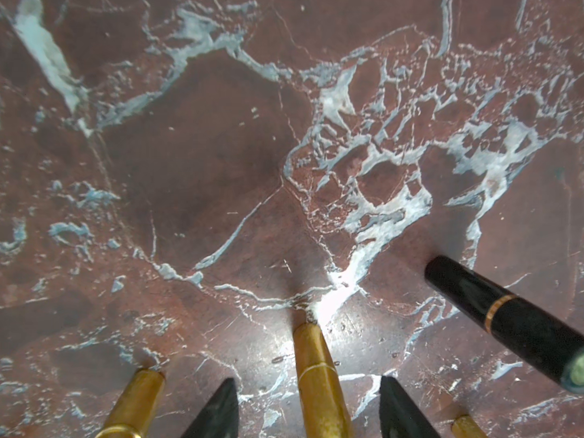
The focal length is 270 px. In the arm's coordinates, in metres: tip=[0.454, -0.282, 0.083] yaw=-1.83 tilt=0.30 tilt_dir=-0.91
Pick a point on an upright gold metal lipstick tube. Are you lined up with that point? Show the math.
Upright gold metal lipstick tube: at (325, 413)
Spot straight below the gripper: (289, 305)
Offset right in the picture ≈ 0.007 m
Offset up in the picture ≈ -0.016 m
Picture right, in the arm's axes = (cos(yaw), sin(yaw)) = (cos(-1.83), sin(-1.83)) = (-0.256, -0.967)
Picture up, in the arm's axes = (-sin(yaw), cos(yaw)) = (0.967, -0.256)
Move = offset right · picture right + offset up · picture up = 0.007 · (-0.256, -0.967) + (-0.016) · (0.967, -0.256) = (-0.017, -0.003) m
New position = tip + move = (0.454, -0.282) + (-0.017, -0.003) = (0.437, -0.285) m
Length of the move = √((-0.017)² + (-0.003)²) = 0.017 m
Lined up (within 0.02 m)? 0.017 < 0.02, so yes
